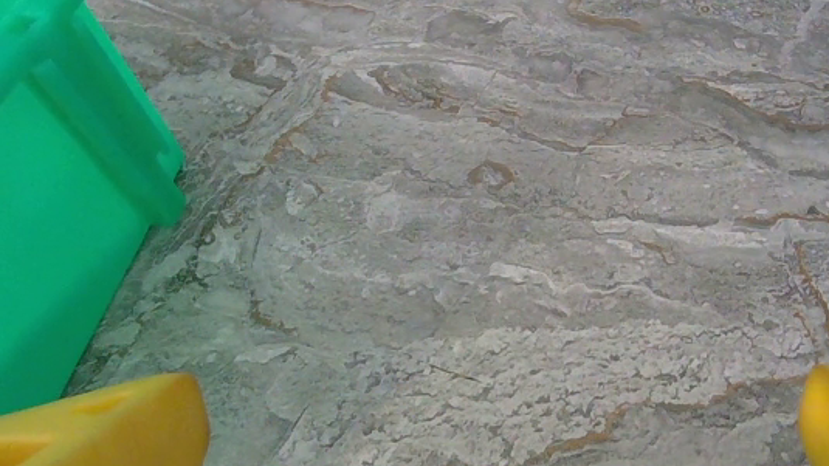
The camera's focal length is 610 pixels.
**Question:** To center the gripper on the green bin seen at (90, 158), go left or right?
(A) left (B) right
**Answer:** A

**Question:** Give the vertical distance between the gripper's pointing direction and the green bin seen at (90, 158) in the hand-mounted camera view.
**Answer:** Up 8 mm

**Question:** What forward distance along the gripper's axis separates the fingertips from the green bin seen at (90, 158)?
(A) 75 mm (B) 128 mm
**Answer:** A

